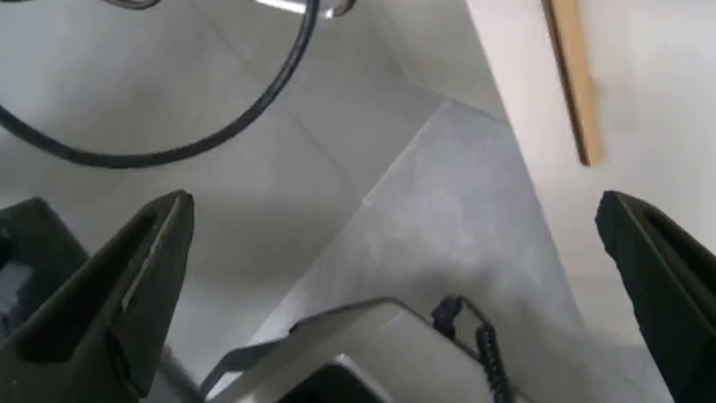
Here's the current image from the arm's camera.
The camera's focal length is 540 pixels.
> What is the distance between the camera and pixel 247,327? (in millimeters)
1001 mm
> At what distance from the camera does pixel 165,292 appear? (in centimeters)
13.6 cm
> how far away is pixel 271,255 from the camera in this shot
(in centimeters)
95.5 cm
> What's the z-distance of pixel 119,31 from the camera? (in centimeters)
64.2 cm
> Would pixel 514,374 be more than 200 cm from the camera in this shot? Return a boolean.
False
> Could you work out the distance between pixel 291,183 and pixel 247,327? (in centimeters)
29.8 cm
